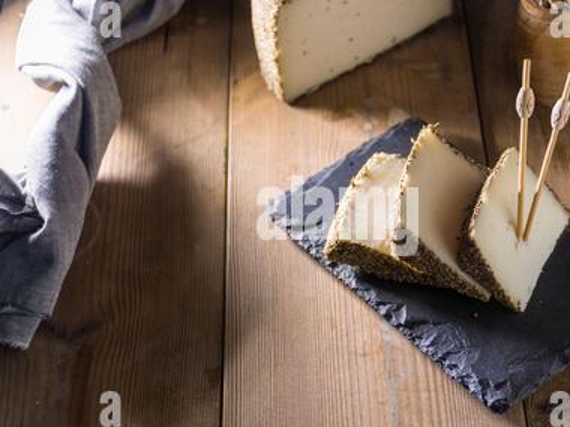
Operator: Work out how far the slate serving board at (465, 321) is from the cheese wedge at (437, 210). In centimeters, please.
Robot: Approximately 6.3 centimeters.
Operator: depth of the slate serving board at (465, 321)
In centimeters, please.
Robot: The depth is 87.3 centimeters.
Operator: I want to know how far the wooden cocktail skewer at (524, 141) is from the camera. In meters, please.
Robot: Maybe 0.838 meters.
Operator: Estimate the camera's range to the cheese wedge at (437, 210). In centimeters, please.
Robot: That's 87.0 centimeters.
